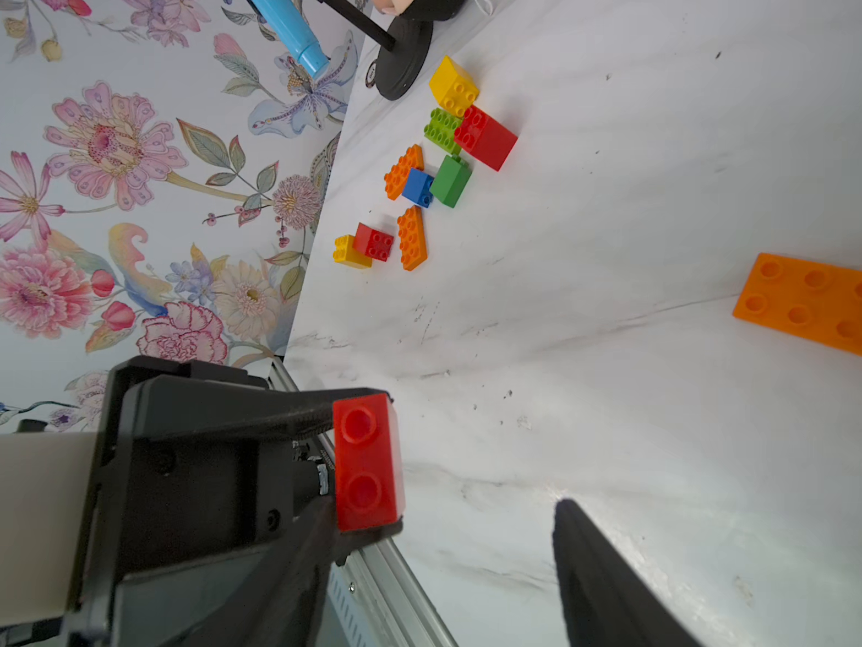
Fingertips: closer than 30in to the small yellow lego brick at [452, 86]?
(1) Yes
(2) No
(1)
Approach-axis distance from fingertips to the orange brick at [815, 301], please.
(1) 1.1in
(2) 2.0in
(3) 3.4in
(3)
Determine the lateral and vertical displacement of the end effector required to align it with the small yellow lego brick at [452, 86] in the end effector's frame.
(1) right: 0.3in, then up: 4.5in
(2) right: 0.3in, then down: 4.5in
(1)
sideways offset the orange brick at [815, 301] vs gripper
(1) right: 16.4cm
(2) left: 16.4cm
(1)
